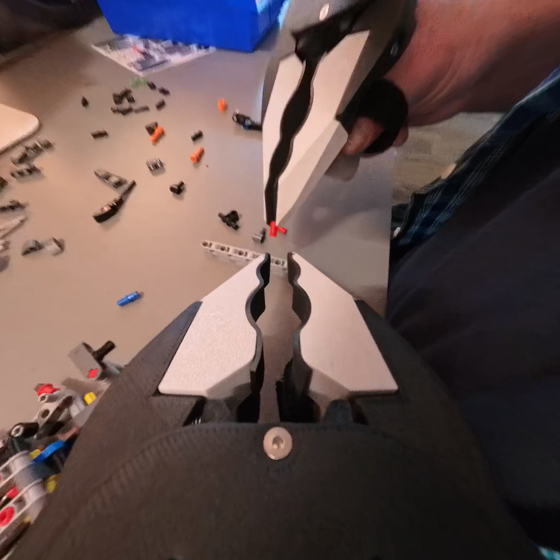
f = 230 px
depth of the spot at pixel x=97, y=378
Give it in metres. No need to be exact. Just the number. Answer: 0.11
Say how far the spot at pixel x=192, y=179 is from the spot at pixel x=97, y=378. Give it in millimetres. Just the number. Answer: 208
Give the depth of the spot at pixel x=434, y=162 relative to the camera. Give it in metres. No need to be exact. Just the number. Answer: 1.46
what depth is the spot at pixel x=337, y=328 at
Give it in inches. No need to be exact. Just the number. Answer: 3
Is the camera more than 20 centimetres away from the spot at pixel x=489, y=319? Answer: Nope.
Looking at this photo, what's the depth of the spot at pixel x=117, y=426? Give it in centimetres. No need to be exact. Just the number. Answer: 6
